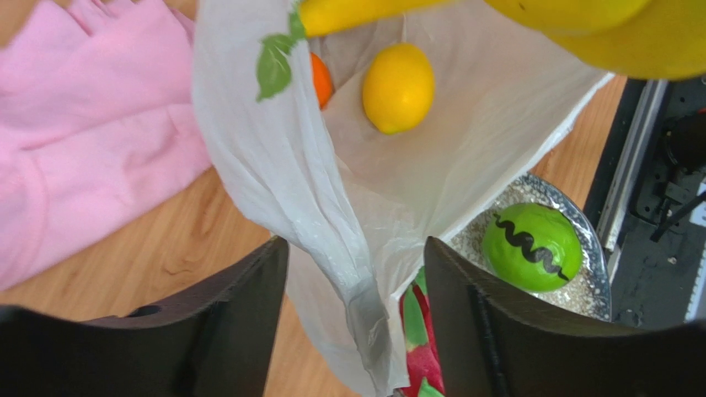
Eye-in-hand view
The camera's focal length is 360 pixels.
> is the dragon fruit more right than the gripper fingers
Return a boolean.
True
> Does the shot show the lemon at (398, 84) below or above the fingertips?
Above
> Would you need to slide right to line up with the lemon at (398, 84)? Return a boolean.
True
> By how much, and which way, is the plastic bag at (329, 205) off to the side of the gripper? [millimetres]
9 left
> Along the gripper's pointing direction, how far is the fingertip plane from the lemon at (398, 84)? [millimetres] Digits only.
201
